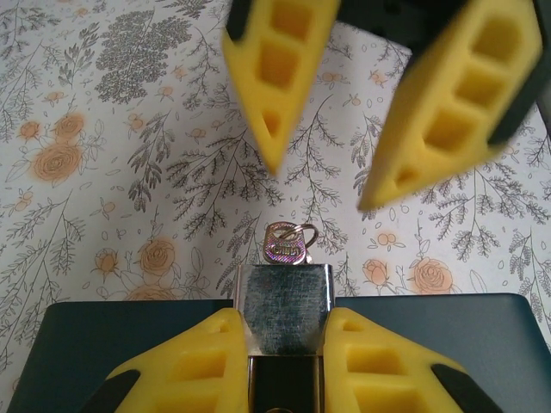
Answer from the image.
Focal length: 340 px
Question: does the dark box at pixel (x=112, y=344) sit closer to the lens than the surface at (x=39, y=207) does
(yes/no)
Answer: Yes.

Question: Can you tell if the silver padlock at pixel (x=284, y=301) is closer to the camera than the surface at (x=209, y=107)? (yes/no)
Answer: Yes.

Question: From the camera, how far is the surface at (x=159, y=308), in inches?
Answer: It's 4.3in away.

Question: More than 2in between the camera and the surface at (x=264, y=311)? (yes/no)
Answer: Yes.

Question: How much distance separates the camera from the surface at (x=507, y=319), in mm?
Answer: Its depth is about 101mm.

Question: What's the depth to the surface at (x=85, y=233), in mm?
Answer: The surface at (x=85, y=233) sits about 265mm away.

